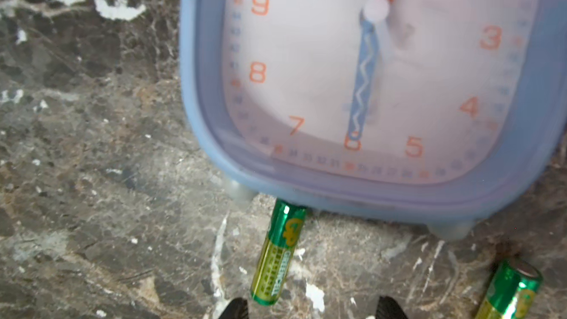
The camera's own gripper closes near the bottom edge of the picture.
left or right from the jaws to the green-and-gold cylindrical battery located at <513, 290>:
right
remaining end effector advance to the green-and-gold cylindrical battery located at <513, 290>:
1.5 centimeters
